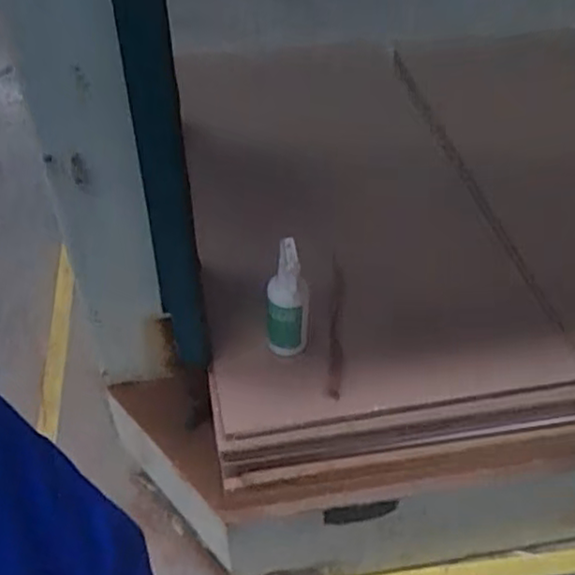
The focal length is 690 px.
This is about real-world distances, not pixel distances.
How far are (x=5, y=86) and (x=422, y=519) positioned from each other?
6.591 feet

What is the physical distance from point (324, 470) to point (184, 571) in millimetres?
494

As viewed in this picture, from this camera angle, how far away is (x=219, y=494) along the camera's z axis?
1.180m

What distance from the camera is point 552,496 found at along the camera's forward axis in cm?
131.7

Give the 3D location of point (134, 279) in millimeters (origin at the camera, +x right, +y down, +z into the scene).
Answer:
(-258, -13, 1166)

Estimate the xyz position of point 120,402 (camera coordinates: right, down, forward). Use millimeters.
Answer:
(-321, 221, 1327)

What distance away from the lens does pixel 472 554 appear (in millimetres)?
1447

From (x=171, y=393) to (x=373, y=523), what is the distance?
435mm

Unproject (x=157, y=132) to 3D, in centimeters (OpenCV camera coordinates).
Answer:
(-17.2, -20.6, 92.5)

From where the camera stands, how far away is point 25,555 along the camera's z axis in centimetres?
27.4

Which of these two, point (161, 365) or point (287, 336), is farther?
point (161, 365)

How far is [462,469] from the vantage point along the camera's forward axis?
3.932ft

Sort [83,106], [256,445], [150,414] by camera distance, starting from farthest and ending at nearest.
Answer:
1. [150,414]
2. [256,445]
3. [83,106]

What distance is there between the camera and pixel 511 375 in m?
1.134

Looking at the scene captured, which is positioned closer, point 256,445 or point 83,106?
point 83,106

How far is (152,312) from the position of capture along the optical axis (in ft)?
3.958

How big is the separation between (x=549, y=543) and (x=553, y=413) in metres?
0.485

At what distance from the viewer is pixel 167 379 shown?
4.246 ft

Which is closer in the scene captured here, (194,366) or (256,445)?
(256,445)

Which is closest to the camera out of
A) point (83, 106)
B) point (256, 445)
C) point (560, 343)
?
point (83, 106)

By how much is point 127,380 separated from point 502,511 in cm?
75.8

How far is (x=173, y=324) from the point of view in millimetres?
1211

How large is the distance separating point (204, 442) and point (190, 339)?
20.1 cm
